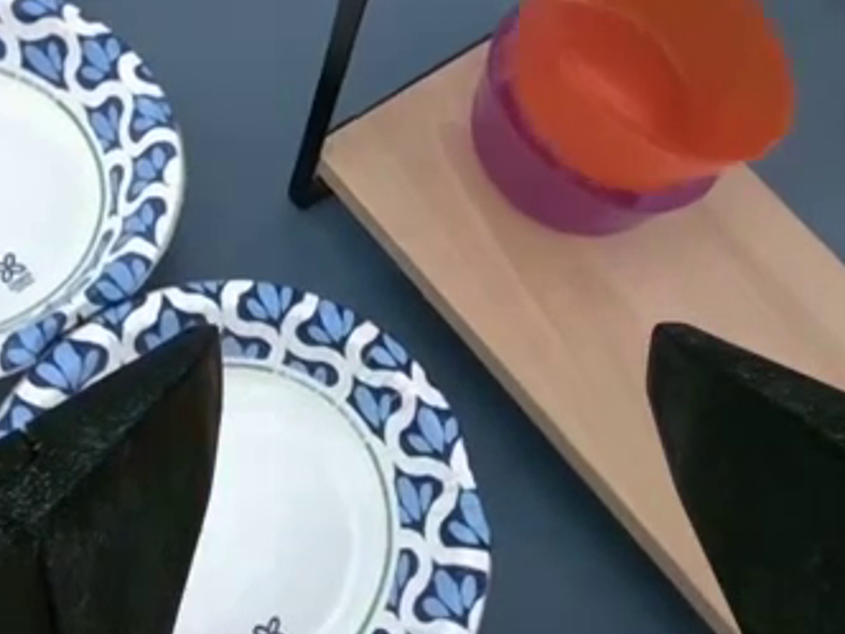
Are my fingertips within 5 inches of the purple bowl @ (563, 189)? No
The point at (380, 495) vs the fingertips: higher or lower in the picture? Lower
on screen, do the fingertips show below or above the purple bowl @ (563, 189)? Below
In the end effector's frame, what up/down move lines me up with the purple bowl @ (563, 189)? Down: 2.0 inches
